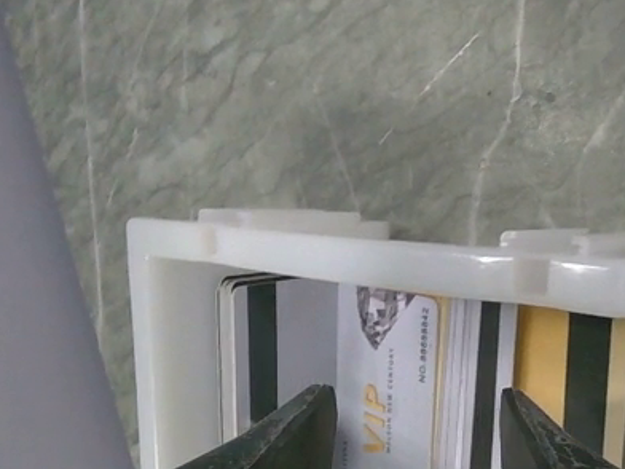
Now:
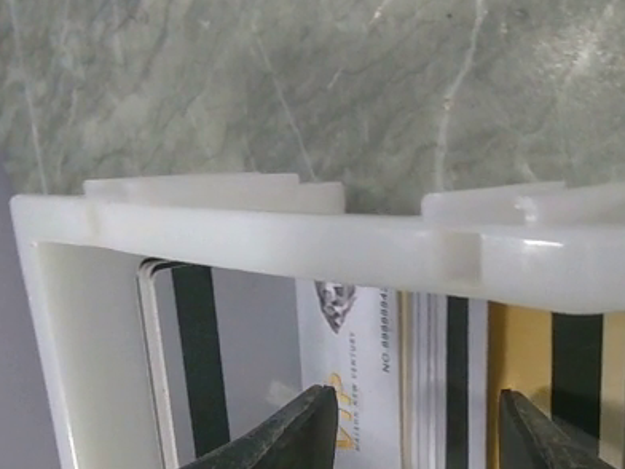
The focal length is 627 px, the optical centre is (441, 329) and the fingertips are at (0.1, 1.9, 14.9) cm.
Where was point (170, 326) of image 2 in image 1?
[241, 335]
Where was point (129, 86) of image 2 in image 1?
[191, 130]
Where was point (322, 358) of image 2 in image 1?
[360, 371]
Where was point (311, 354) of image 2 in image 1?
[349, 368]
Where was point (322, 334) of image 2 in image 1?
[362, 350]
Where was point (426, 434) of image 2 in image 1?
[454, 436]
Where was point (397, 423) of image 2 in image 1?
[429, 427]
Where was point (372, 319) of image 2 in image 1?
[412, 337]
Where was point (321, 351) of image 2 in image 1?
[359, 365]
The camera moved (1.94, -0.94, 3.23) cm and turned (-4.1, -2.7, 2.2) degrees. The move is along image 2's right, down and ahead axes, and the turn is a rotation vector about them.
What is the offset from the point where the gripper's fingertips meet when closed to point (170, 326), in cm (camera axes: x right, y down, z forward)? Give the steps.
In image 1: (241, 335)
Lens distortion: small
Corrected for the turn = (241, 335) rotated by (4.1, 2.7, -2.2) degrees = (272, 297)
Parallax in x = 272 − 170 = 102 px
Pixels from centre = 272 − 441 = -169 px
Depth = (focal length × move right − pixels from centre × move ahead) / parallax = (627 × 1.94 − (-169) × 3.23) / 102 = (1216.38 − (-545.87)) / 102 = 1762.25 / 102 = 17.3 cm
Right of the camera = (x − centre x) × depth / focal length = (170 − 441) × 17.3 / 627 = -7.5 cm
Down from the camera = (y − centre y) × depth / focal length = (326 − 329) × 17.3 / 627 = -0.1 cm
Offset = (right, down, depth) − fingertips = (-7.5, -0.1, 17.3) − (0.1, 1.9, 14.9) = (-7.6, -2.0, 2.4) cm
Would the fingertips close on that exact spot? no
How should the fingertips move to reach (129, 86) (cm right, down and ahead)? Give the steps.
In image 1: (191, 130)
Lens distortion: small
Corrected for the turn = (191, 130) rotated by (4.1, 2.7, -2.2) degrees = (211, 93)
Parallax in x = 211 − 129 = 82 px
Pixels from centre = 211 − 441 = -230 px
Depth = (focal length × move right − pixels from centre × move ahead) / parallax = (627 × 1.94 − (-230) × 3.23) / 82 = (1216.38 − (-742.9)) / 82 = 1959.28 / 82 = 23.9 cm
Right of the camera ≈ -12.0 cm
Down from the camera ≈ -9.4 cm
Offset = (right, down, depth) − fingertips = (-12.0, -9.4, 23.9) − (0.1, 1.9, 14.9) = (-12.1, -11.3, 9.0) cm
Would the fingertips close on that exact spot? no
